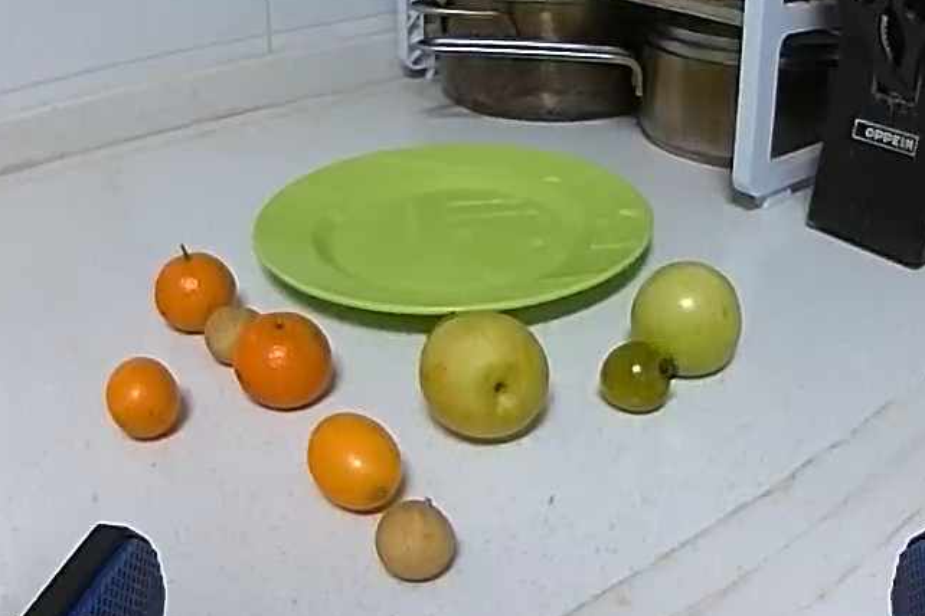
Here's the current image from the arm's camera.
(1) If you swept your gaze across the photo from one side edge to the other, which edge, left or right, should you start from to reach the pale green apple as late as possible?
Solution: Left.
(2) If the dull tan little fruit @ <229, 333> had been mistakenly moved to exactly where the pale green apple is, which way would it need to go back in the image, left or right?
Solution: Left.
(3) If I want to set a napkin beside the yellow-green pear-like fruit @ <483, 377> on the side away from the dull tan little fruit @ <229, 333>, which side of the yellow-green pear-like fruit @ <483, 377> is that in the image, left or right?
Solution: Right.
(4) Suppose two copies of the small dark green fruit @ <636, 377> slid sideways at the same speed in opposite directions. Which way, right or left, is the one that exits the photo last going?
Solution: Left.
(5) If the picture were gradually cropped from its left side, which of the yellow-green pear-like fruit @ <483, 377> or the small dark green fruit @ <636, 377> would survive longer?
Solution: The small dark green fruit.
